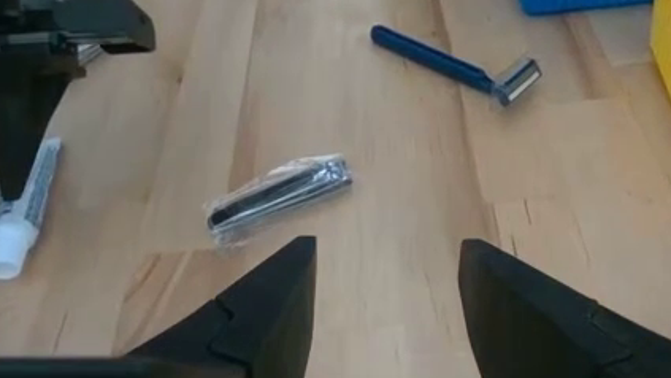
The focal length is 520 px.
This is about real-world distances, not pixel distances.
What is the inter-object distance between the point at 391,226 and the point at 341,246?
27 millimetres

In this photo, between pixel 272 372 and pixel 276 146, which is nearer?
pixel 272 372

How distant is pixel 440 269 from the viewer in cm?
24.6

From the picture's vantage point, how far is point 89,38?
0.253 meters

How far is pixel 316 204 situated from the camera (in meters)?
0.278

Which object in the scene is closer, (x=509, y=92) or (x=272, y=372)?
(x=272, y=372)

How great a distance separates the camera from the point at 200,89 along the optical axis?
13.63 inches

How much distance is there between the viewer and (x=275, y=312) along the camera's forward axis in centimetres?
7.3

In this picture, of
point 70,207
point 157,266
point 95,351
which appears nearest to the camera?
point 95,351

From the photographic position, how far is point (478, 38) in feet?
1.101

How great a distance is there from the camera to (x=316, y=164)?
11.07 inches

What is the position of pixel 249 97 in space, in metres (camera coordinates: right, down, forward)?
(-0.055, -0.059, 0.335)

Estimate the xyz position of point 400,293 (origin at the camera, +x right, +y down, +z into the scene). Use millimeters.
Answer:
(30, 48, 242)

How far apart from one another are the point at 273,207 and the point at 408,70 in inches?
5.04

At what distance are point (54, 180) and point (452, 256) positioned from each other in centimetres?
24.1

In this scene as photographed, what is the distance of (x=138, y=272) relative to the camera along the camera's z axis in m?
0.270

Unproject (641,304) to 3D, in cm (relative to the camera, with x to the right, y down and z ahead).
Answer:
(13.4, 5.0, 22.2)

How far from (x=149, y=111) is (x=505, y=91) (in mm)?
224

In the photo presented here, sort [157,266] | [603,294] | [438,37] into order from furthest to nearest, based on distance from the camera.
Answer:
[438,37]
[157,266]
[603,294]

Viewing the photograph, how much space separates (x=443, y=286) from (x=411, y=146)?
0.086m

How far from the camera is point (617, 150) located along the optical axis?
0.269 meters

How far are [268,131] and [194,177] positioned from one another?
0.170 feet

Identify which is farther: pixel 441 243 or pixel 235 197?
pixel 235 197
